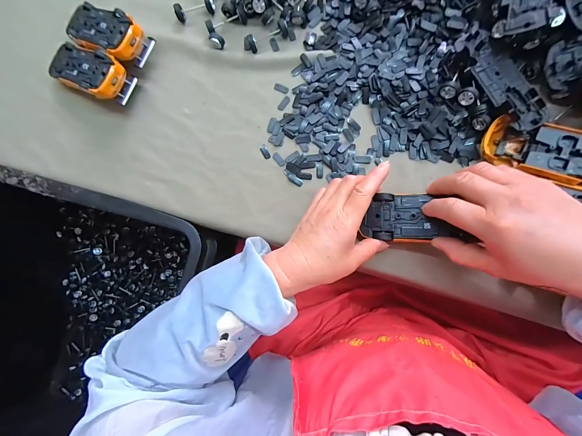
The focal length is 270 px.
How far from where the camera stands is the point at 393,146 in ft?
1.051

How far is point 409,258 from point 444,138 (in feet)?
0.475

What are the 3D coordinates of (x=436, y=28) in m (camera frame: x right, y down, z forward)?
(0.171, -0.222, 0.314)

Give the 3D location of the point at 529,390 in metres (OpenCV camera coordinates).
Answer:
(0.324, 0.234, 0.363)

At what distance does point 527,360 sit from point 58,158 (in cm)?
72.3

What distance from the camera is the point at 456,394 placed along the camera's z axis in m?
0.217

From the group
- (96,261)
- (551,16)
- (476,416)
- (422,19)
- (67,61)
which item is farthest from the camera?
(96,261)

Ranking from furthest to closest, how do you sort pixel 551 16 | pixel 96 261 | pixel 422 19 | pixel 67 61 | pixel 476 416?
pixel 96 261 > pixel 67 61 > pixel 422 19 > pixel 551 16 > pixel 476 416

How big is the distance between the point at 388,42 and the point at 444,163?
163 millimetres

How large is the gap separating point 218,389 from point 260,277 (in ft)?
0.499

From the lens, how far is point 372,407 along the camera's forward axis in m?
0.209

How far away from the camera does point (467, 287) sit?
297mm

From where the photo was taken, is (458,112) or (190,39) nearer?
(458,112)

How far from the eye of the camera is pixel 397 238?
289mm

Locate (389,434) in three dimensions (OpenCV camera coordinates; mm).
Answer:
(70, 155, 190)

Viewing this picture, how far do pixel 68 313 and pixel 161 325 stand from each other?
63.7 centimetres

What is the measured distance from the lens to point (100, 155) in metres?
0.359

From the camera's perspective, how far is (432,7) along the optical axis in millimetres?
310

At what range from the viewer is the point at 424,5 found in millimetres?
311

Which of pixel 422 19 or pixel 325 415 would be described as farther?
pixel 422 19

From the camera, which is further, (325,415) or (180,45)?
(180,45)

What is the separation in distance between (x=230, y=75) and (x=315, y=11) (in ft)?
0.444

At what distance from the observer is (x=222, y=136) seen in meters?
0.349
